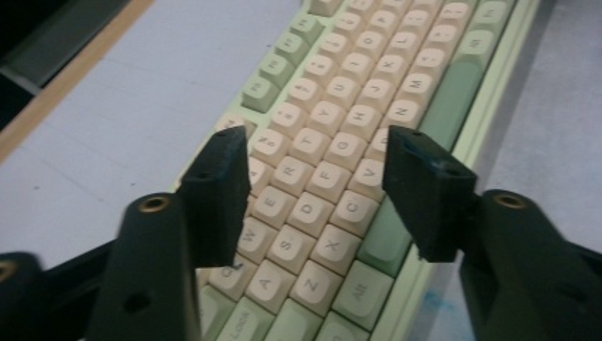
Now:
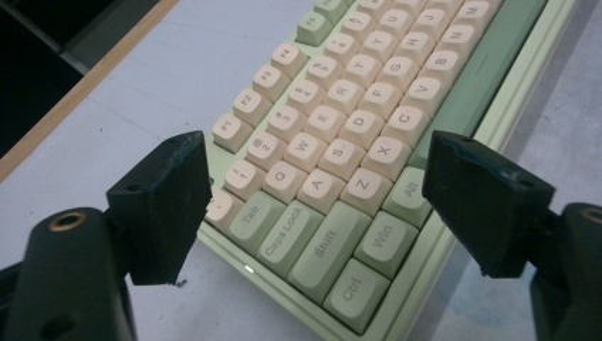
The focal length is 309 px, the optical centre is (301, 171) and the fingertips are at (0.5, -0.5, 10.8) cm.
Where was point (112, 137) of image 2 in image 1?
[51, 196]
